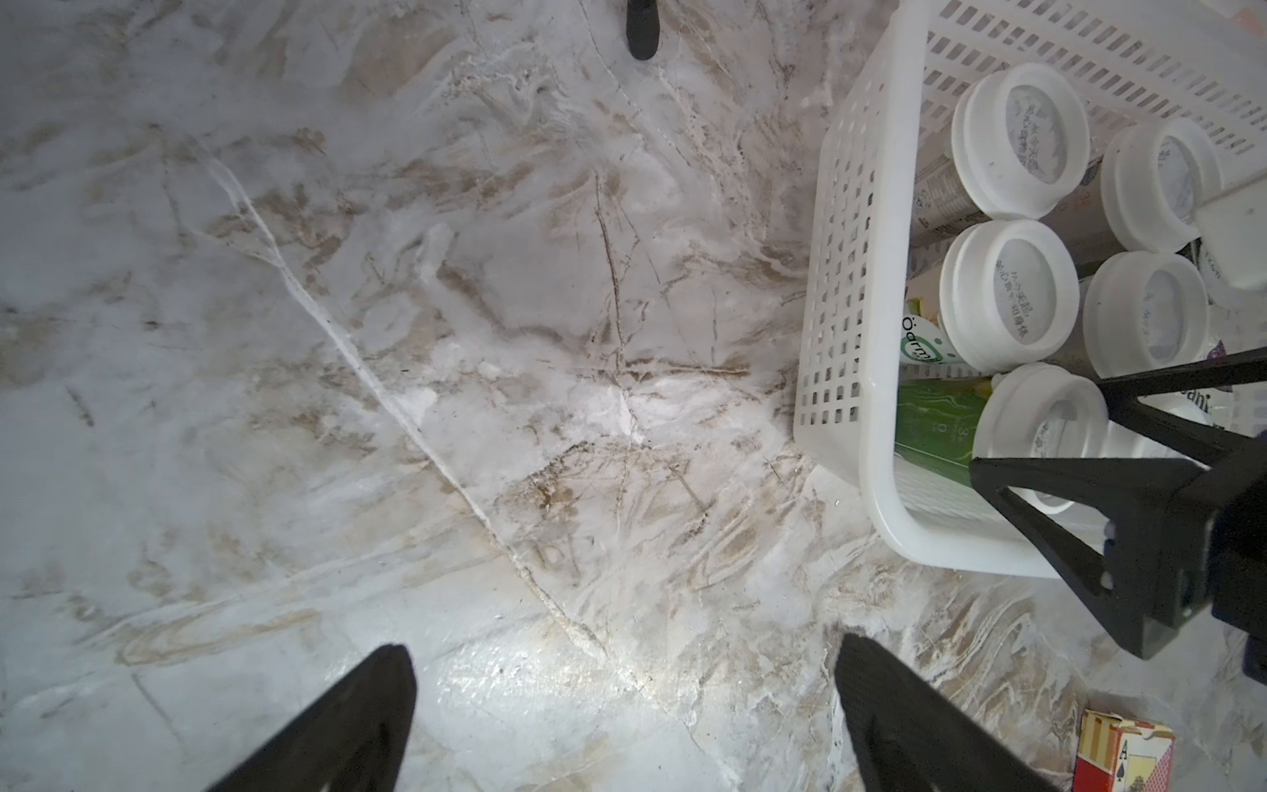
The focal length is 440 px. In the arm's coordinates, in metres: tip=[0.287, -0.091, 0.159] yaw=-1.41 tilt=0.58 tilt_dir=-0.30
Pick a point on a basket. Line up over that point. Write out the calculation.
Basket: at (1150, 59)
Where the gripper would land: (550, 524)
Gap right in the picture ≈ 0.296 m
Gap up in the picture ≈ 0.225 m
Picture right, in the arm's axes = (cos(yaw), sin(yaw)) = (cos(-1.41), sin(-1.41)) = (0.160, -0.987)
Picture up, in the arm's axes = (-sin(yaw), cos(yaw)) = (0.987, 0.160)
Move = gap right × picture right + gap up × picture up = 0.296 × (0.160, -0.987) + 0.225 × (0.987, 0.160) = (0.269, -0.256) m
Goal = tip + move = (0.287, -0.091) + (0.269, -0.256) = (0.556, -0.347) m
Distance to move = √(0.269² + (-0.256)²) = 0.371 m
Lined up before moving (within 0.02 m)? 0.371 ≥ 0.02, so no
